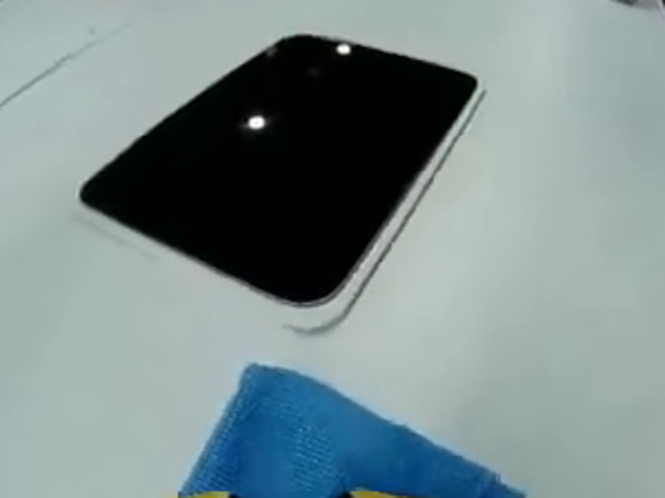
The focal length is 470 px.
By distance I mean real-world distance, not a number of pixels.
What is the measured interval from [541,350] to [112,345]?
0.588 ft

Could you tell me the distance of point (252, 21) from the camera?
405mm

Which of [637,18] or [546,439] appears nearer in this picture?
[546,439]

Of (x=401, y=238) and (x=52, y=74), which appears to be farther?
(x=52, y=74)

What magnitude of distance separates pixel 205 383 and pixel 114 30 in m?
0.435

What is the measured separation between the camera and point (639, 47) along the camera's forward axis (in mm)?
411

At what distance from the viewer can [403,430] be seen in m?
0.140

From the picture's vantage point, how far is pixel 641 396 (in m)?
0.161

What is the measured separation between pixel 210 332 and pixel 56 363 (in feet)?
0.232

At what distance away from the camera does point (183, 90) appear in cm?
31.9

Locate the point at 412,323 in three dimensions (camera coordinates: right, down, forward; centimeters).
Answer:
(3.3, 3.0, 18.7)

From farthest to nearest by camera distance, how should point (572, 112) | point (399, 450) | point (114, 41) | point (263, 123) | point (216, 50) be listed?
point (114, 41) → point (216, 50) → point (572, 112) → point (263, 123) → point (399, 450)

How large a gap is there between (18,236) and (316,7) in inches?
13.76

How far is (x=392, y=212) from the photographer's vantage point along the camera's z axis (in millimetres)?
222

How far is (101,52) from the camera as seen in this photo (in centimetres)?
39.1

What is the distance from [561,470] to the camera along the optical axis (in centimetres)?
14.4

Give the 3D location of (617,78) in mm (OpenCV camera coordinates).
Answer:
(259, -155, 347)
